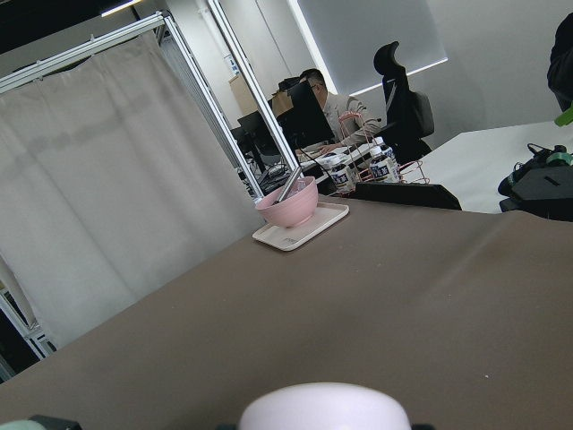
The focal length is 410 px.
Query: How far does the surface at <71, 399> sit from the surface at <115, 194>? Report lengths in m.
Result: 1.100 meters
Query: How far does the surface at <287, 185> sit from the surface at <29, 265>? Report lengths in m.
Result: 1.175 meters
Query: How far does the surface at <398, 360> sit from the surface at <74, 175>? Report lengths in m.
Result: 1.657 meters
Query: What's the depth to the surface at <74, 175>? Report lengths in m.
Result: 1.758 meters
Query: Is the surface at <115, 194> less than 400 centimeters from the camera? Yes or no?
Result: yes
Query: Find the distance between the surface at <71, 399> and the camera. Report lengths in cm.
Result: 87.2 centimeters
